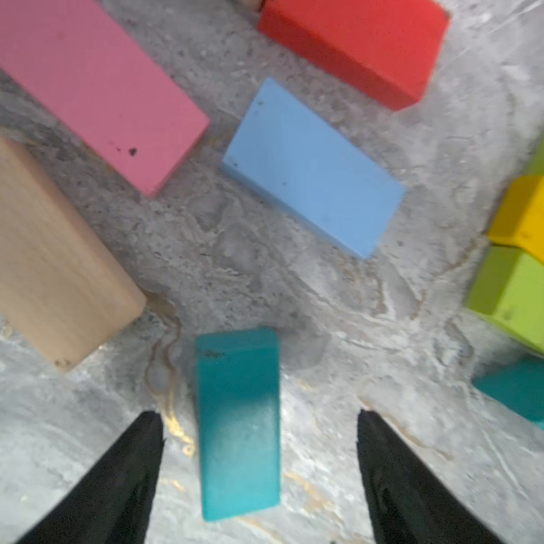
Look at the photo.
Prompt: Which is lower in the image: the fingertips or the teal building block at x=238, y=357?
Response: The fingertips are lower in the image.

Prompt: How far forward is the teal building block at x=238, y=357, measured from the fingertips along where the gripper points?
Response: Still 14 mm.

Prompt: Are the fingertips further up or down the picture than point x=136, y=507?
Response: In the picture, the fingertips appear further up.

